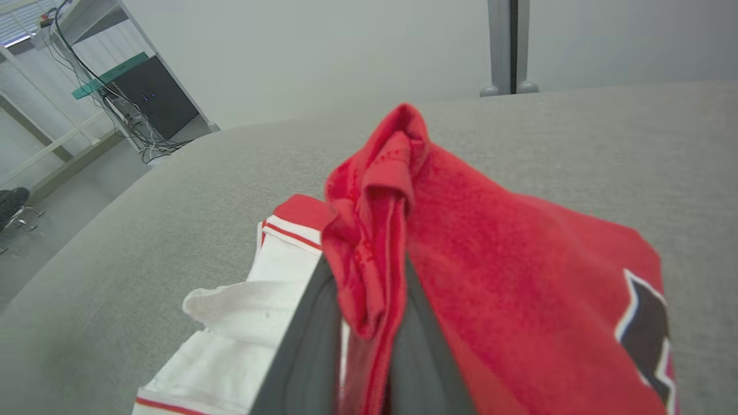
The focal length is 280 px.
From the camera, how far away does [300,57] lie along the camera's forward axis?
2.366ft

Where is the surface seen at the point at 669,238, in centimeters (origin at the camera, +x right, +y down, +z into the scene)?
(16.4, 1.9, 14.6)

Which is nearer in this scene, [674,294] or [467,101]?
[674,294]

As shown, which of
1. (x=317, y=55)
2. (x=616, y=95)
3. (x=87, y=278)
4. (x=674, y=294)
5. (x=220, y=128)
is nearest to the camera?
(x=674, y=294)

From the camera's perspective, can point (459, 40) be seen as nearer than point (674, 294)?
No

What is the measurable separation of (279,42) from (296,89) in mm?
124

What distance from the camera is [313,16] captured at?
62.7 cm

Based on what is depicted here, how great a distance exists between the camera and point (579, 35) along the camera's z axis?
0.470 m

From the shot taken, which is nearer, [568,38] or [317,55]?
[568,38]

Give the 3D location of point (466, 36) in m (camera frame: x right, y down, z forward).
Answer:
(0.191, -0.323, 0.539)

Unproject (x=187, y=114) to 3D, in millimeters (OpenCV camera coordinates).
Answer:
(-1338, -661, 2076)

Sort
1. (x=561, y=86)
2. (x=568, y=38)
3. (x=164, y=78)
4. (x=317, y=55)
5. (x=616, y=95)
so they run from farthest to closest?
1. (x=164, y=78)
2. (x=317, y=55)
3. (x=561, y=86)
4. (x=568, y=38)
5. (x=616, y=95)

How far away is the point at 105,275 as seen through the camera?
300mm

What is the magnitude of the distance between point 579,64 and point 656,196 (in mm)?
466

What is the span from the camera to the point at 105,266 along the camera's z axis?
0.314m

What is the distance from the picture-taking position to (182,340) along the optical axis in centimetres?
20.5

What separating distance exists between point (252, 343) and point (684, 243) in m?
0.243

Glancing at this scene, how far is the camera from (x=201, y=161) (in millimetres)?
457

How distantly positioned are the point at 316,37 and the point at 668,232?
0.714m

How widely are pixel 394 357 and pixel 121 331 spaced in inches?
11.37

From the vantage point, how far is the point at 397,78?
0.653 meters

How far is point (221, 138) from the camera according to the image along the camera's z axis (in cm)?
52.4

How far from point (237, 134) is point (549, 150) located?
0.484 m
